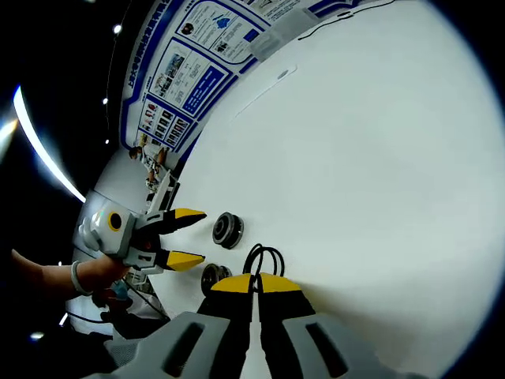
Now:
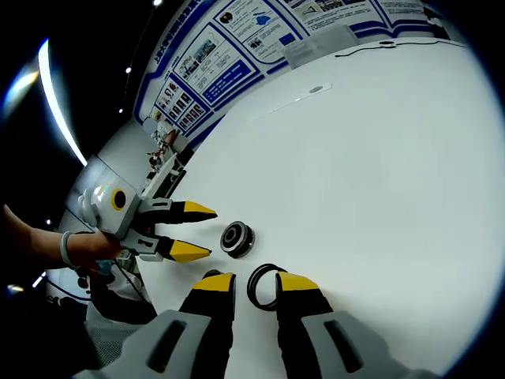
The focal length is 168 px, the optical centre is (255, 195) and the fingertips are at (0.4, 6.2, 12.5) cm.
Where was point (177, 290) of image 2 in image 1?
[188, 298]
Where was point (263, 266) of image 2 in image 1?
[254, 249]
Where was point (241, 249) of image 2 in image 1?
[231, 238]
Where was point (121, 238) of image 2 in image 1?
[123, 256]
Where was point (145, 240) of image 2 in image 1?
[144, 255]
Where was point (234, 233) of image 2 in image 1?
[222, 224]
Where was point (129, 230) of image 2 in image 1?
[129, 249]
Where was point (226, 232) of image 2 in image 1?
[216, 225]
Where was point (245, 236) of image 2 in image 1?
[232, 225]
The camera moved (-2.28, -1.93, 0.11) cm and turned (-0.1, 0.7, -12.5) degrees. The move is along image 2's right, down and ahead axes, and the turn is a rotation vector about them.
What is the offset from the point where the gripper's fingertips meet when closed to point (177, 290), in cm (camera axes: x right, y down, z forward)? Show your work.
In image 1: (188, 298)
Lens distortion: too large to triangulate
Estimated depth ≈ 22.6 cm
Right of the camera ≈ -13.2 cm
Down from the camera ≈ 15.9 cm
From the fingertips = (right, down, depth) - fingertips = (-13.2, 15.9, 22.6) - (0.4, 6.2, 12.5) = (-13.6, 9.7, 10.1) cm
If I closed now, would that point be between the fingertips? no
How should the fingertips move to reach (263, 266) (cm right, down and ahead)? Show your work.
In image 1: (254, 249)
Lens distortion: small
With the camera's turn undone = (254, 249) rotated by (0.1, -0.7, 12.5) degrees = (240, 247)
Parallax in x = 240 - 263 = -23 px
Pixels from centre = 240 - 255 = -15 px
Depth = (focal length * move right - pixels from centre * move ahead) / parallax = (168 * (-2.28) - (-15) * 0.11) / (-23) = (-383.04 - (-1.65)) / (-23) = -381.39 / (-23) = 16.6 cm
Right of the camera ≈ 0.8 cm
Down from the camera ≈ 7.5 cm
From the fingertips = (right, down, depth) - fingertips = (0.8, 7.5, 16.6) - (0.4, 6.2, 12.5) = (0.4, 1.3, 4.1) cm
If I closed now, would that point be between the fingertips? no
